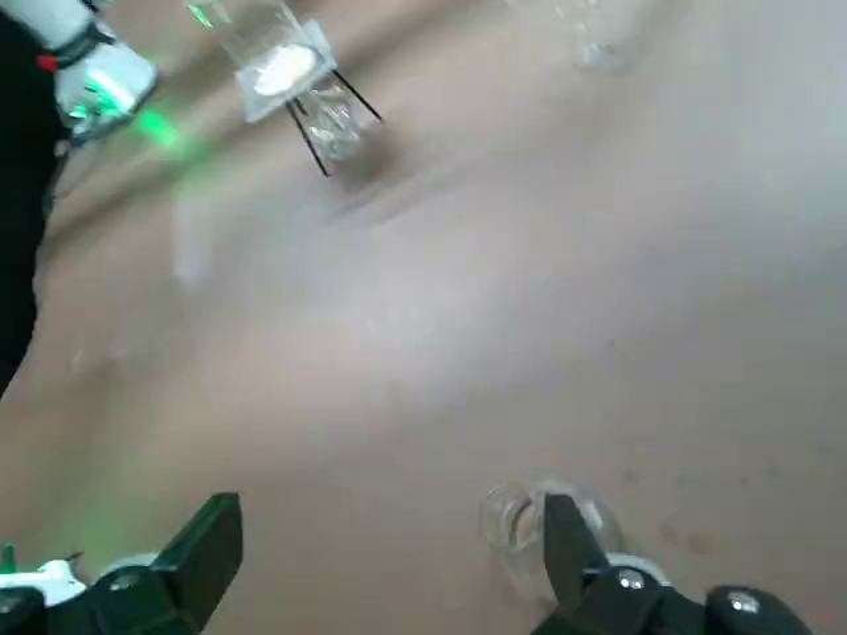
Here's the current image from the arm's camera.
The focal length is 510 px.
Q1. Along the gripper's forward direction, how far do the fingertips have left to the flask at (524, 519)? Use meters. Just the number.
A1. 0.243

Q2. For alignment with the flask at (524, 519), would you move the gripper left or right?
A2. right

